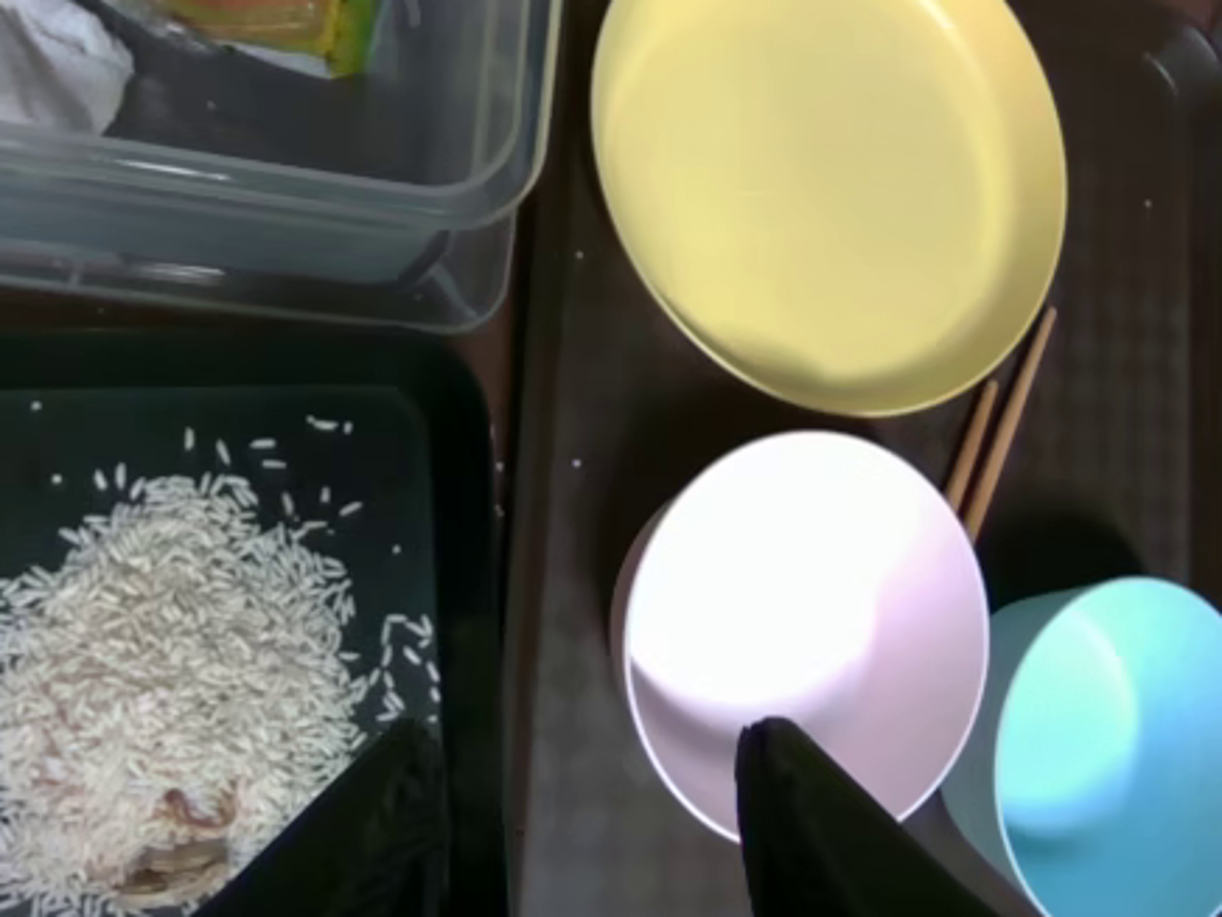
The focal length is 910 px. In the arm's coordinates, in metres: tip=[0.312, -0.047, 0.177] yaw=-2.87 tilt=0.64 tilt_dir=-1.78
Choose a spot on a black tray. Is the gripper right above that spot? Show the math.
Black tray: pixel (32, 405)
Spot straight below the gripper: (377, 617)
Error right in the image ≈ -0.093 m
Error up in the image ≈ 0.057 m
Image right, in the arm's axes = (cos(yaw), sin(yaw)) = (cos(-2.87), sin(-2.87)) = (-0.963, -0.268)
Image up, in the arm's axes = (-sin(yaw), cos(yaw)) = (0.268, -0.963)
Move = error right × image right + error up × image up = -0.093 × (-0.963, -0.268) + 0.057 × (0.268, -0.963) = (0.105, -0.030) m
Goal = tip + move = (0.312, -0.047) + (0.105, -0.030) = (0.417, -0.077) m
Distance to move = √(0.105² + (-0.030)²) = 0.109 m
Lined up (within 0.02 m)? 0.109 ≥ 0.02, so no
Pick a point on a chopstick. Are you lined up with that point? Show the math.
Chopstick: pixel (979, 494)
Spot straight below the gripper: (377, 617)
Error right in the image ≈ 0.214 m
Error up in the image ≈ 0.041 m
Image right, in the arm's axes = (cos(yaw), sin(yaw)) = (cos(-2.87), sin(-2.87)) = (-0.963, -0.268)
Image up, in the arm's axes = (-sin(yaw), cos(yaw)) = (0.268, -0.963)
Move = error right × image right + error up × image up = 0.214 × (-0.963, -0.268) + 0.041 × (0.268, -0.963) = (-0.195, -0.097) m
Goal = tip + move = (0.312, -0.047) + (-0.195, -0.097) = (0.117, -0.144) m
Distance to move = √((-0.195)² + (-0.097)²) = 0.218 m
Lined up (within 0.02 m)? 0.218 ≥ 0.02, so no
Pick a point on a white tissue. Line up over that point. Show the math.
White tissue: pixel (12, 54)
Spot straight below the gripper: (377, 617)
Error right in the image ≈ -0.100 m
Error up in the image ≈ 0.146 m
Image right, in the arm's axes = (cos(yaw), sin(yaw)) = (cos(-2.87), sin(-2.87)) = (-0.963, -0.268)
Image up, in the arm's axes = (-sin(yaw), cos(yaw)) = (0.268, -0.963)
Move = error right × image right + error up × image up = -0.100 × (-0.963, -0.268) + 0.146 × (0.268, -0.963) = (0.135, -0.114) m
Goal = tip + move = (0.312, -0.047) + (0.135, -0.114) = (0.447, -0.161) m
Distance to move = √(0.135² + (-0.114)²) = 0.177 m
Lined up before moving (within 0.02 m)? 0.177 ≥ 0.02, so no
